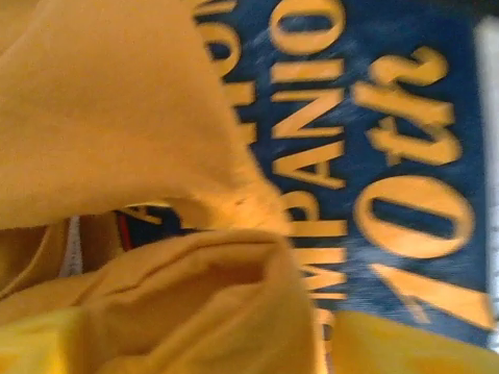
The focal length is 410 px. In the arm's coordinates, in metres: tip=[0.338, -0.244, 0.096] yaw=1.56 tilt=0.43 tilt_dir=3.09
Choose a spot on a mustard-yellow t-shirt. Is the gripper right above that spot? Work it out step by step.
Mustard-yellow t-shirt: pixel (68, 135)
Spot straight below the gripper: (210, 330)
Offset right in the image ~ -0.040 m
Offset up in the image ~ 0.046 m
Image right, in the arm's axes = (cos(yaw), sin(yaw)) = (cos(1.56), sin(1.56)) = (0.011, 1.000)
Image up, in the arm's axes = (-sin(yaw), cos(yaw)) = (-1.000, 0.011)
Move = offset right * image right + offset up * image up = -0.040 * (0.011, 1.000) + 0.046 * (-1.000, 0.011) = (-0.046, -0.039) m
Target = tip + move = (0.338, -0.244) + (-0.046, -0.039) = (0.292, -0.283) m
Distance to move = sqrt((-0.046)**2 + (-0.039)**2) = 0.060 m
Lined up (within 0.02 m)? 0.060 >= 0.02, so no
